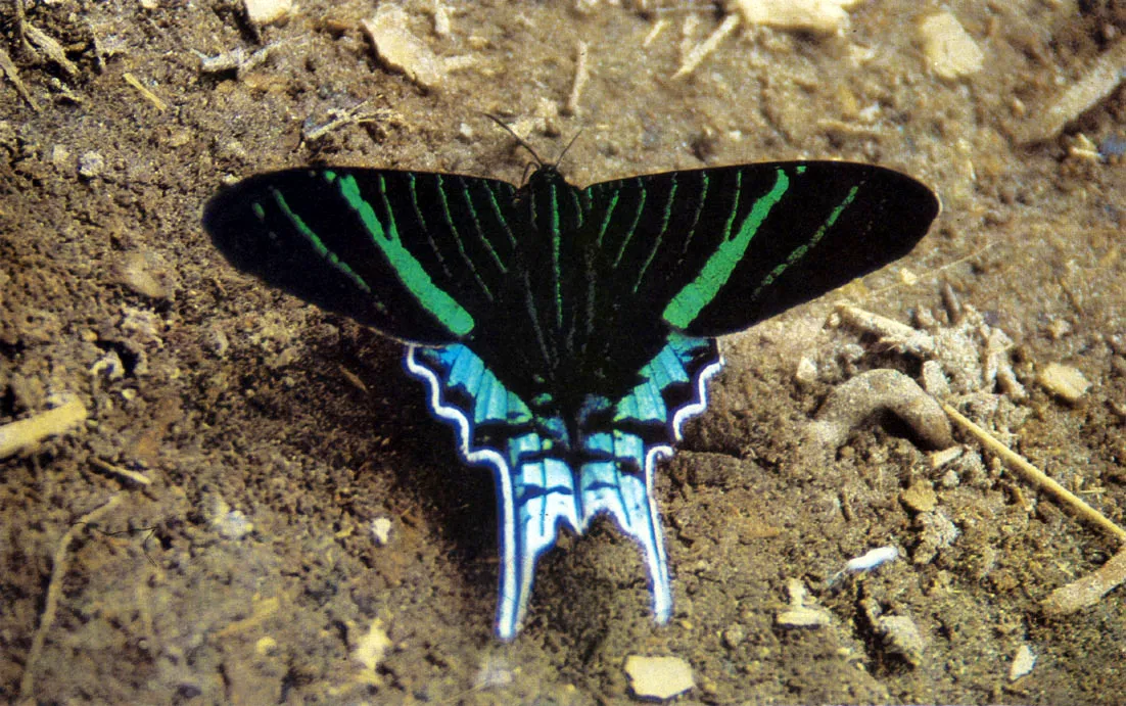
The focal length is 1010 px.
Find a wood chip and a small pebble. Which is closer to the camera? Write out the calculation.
Wood chip: pixel (949, 47), depth ≈ 12.0 cm
Small pebble: pixel (874, 402), depth ≈ 9.5 cm
Comparison: 9.5 < 12.0
Closer: small pebble
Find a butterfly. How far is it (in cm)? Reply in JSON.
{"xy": [570, 308], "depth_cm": 9.3}
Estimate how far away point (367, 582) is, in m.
0.083
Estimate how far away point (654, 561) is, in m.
0.086
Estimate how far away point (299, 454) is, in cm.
8.7
